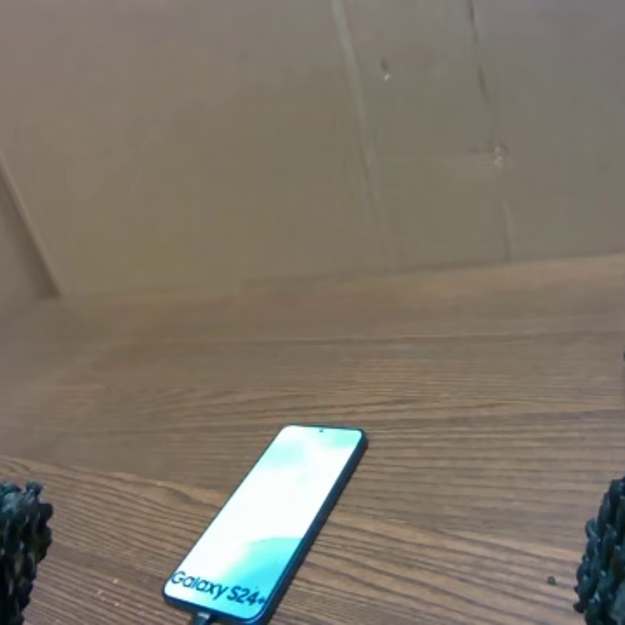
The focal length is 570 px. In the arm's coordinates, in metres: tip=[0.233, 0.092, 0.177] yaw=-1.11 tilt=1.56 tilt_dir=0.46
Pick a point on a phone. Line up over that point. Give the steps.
Phone: at (230, 580)
Spot straight below the gripper: below the picture
Gap right in the picture ≈ -0.110 m
Gap up in the picture ≈ 0.156 m
Picture right, in the arm's axes = (cos(yaw), sin(yaw)) = (cos(-1.11), sin(-1.11)) = (0.445, -0.896)
Picture up, in the arm's axes = (-sin(yaw), cos(yaw)) = (0.896, 0.445)
Move = gap right · picture right + gap up · picture up = -0.110 · (0.445, -0.896) + 0.156 · (0.896, 0.445) = (0.091, 0.168) m
Target = tip + move = (0.233, 0.092) + (0.091, 0.168) = (0.324, 0.260) m
Length of the move = √(0.091² + 0.168²) = 0.191 m
Already lined up (within 0.02 m)? 0.191 ≥ 0.02, so no
